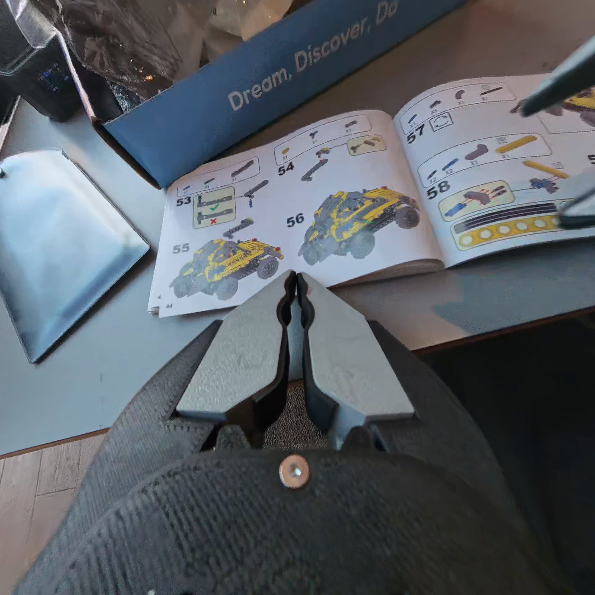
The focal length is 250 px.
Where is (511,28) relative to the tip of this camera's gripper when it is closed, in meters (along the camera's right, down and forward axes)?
(0.168, -0.196, 0.043)

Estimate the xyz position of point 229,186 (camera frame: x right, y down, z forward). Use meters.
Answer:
(-0.053, -0.086, 0.193)

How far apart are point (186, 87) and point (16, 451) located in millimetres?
255

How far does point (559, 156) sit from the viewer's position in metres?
0.139

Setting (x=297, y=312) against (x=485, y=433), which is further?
(x=485, y=433)

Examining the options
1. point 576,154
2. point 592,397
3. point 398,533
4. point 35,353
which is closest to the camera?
point 398,533

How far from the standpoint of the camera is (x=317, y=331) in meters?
0.090

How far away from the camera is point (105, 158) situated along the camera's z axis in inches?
9.65

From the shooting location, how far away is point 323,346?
0.084 metres

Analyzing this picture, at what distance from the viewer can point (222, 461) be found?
2.02 inches

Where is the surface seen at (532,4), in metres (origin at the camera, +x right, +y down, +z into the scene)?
(0.188, -0.234, 0.200)

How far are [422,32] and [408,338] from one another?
0.269 metres

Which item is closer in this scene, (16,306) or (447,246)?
(447,246)

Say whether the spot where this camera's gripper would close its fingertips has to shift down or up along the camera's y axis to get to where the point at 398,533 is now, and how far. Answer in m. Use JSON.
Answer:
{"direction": "down", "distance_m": 0.055}

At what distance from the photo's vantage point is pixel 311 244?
15.6 cm

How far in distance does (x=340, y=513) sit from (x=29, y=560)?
53.42 inches

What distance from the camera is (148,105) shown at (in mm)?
160

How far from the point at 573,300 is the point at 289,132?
214 millimetres

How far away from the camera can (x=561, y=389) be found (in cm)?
21.1

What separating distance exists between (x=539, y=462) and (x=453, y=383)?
0.263ft

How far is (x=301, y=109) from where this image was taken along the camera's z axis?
0.213 m

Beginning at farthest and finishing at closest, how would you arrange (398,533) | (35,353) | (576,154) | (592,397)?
(592,397)
(35,353)
(576,154)
(398,533)

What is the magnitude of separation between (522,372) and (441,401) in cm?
23.4

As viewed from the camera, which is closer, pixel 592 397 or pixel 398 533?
pixel 398 533

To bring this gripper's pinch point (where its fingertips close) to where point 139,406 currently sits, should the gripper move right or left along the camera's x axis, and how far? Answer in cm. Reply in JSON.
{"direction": "left", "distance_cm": 4.1}

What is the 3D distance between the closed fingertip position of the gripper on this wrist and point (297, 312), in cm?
2.4

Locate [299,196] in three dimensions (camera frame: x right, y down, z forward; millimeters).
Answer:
(1, -69, 172)
